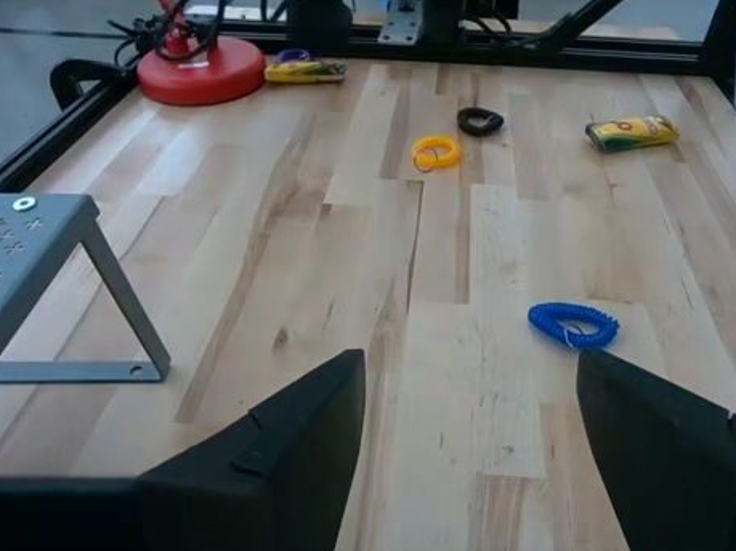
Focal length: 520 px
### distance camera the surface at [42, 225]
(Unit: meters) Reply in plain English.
Along the camera's viewing axis, the surface at [42, 225] is 0.237 m out.

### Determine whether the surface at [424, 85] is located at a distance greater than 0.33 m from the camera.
yep

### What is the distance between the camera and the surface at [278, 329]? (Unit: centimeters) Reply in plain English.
The surface at [278, 329] has a depth from the camera of 36.6 cm.

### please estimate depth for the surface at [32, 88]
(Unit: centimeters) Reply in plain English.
Looking through the camera, the surface at [32, 88] is about 264.0 cm away.

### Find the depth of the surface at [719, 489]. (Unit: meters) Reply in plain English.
The camera sees the surface at [719, 489] at a depth of 0.059 m.

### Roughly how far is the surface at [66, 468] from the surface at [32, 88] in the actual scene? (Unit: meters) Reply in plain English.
Straight-line distance, the surface at [66, 468] to the surface at [32, 88]: 2.903 m.

